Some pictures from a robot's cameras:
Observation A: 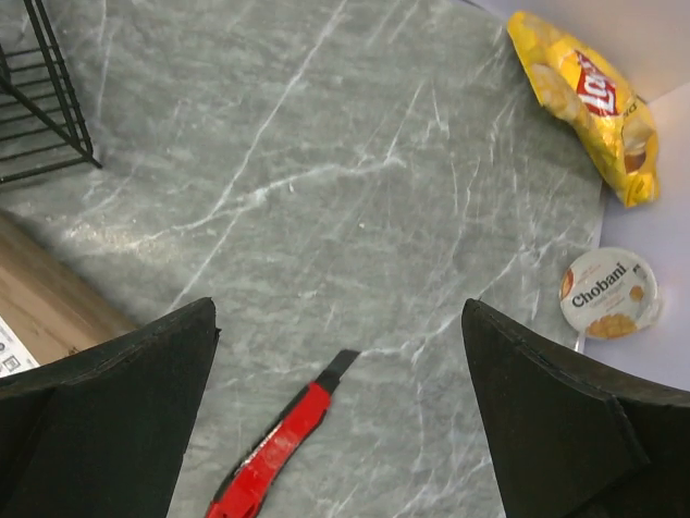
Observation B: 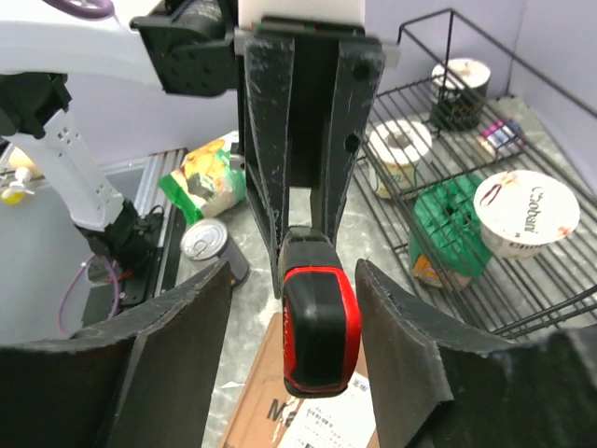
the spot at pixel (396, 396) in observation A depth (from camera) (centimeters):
41.4
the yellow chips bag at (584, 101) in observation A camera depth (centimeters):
41.2
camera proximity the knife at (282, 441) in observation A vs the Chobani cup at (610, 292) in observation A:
knife
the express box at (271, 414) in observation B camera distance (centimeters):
38.9
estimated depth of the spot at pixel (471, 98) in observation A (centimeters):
46.0
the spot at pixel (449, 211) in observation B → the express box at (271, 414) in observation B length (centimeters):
32.2
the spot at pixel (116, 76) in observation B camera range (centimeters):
29.6
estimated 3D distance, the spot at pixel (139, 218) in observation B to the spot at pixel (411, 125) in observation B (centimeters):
54.2
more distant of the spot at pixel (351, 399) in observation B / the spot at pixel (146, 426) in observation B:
spot at pixel (351, 399) in observation B
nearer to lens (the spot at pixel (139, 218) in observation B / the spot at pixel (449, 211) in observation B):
spot at pixel (449, 211) in observation B
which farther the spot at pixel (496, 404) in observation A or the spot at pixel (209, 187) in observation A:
spot at pixel (209, 187) in observation A
